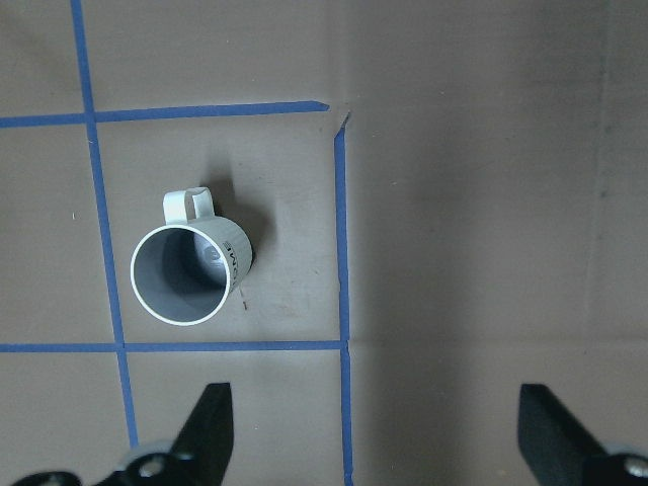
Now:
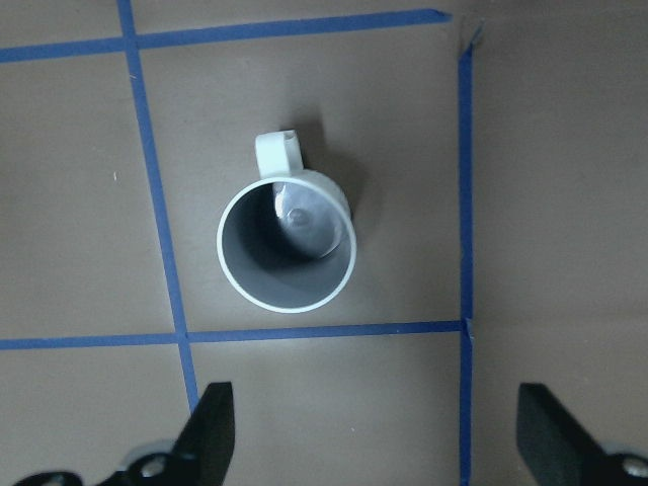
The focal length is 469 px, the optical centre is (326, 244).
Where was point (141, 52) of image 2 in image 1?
[97, 124]
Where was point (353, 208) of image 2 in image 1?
[255, 247]
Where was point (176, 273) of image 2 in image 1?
[117, 294]
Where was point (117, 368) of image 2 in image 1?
[67, 369]
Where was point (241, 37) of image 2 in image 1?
[172, 117]
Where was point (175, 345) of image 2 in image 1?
[114, 353]
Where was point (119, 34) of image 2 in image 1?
[82, 111]
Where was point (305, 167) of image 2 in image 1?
[216, 214]
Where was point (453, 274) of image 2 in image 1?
[334, 303]
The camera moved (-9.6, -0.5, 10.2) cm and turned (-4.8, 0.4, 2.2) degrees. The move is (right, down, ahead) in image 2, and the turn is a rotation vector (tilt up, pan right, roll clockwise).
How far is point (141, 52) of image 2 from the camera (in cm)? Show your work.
Same point in image 1: (97, 124)
Lens distortion: small
With the camera's turn undone = (97, 124) rotated by (4.8, -0.4, -2.2) degrees = (82, 90)
Disparity in x = 82 - 141 = -59 px
Pixels from centre = 82 - 326 = -244 px
Depth = (focal length * move right - pixels from centre * move ahead) / disparity = (469 * (-9.6) - (-244) * 10.2) / (-59) = (-4502.4 - (-2488.8)) / (-59) = -2013.6 / (-59) = 34.1 cm
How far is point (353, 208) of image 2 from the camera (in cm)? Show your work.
Same point in image 1: (255, 247)
Lens distortion: small
With the camera's turn undone = (255, 247) rotated by (4.8, -0.4, -2.2) degrees = (251, 210)
Disparity in x = 251 - 353 = -102 px
Pixels from centre = 251 - 326 = -75 px
Depth = (focal length * move right - pixels from centre * move ahead) / disparity = (469 * (-9.6) - (-75) * 10.2) / (-102) = (-4502.4 - (-765)) / (-102) = -3737.4 / (-102) = 36.6 cm
